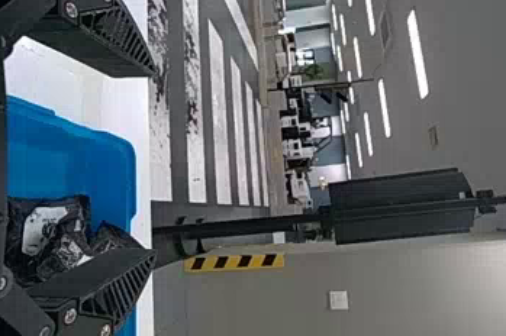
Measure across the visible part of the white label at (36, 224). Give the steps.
Actual size ≈ 3.4 cm
Endpoints: (27, 219), (52, 235)
Size in pixels = √((52 - 27)² + (235 - 219)²) = 30 px
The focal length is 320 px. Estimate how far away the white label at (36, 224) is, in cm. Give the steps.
Depth = focal length · actual size / size in pixels = 320 · 3.4 / 30 = 36.3 cm
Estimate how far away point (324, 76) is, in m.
7.671
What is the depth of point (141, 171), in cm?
66.5
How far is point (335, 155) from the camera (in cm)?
812.7
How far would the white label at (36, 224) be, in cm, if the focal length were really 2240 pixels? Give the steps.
Depth = focal length · actual size / size in pixels = 2240 · 3.4 / 30 = 253.9 cm
